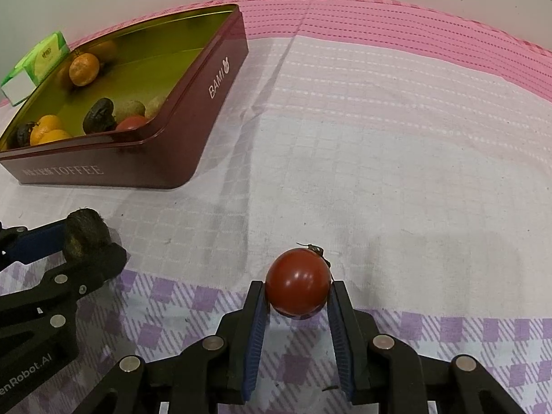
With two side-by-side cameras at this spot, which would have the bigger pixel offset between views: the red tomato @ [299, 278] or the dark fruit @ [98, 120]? the red tomato
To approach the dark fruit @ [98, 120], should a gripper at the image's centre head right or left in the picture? left
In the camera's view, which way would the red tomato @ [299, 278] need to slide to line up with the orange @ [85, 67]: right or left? left
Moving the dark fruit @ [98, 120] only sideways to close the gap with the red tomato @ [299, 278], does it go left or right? right
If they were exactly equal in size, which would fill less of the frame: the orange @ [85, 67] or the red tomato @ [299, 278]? the orange
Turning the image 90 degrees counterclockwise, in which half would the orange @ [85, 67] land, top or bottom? bottom
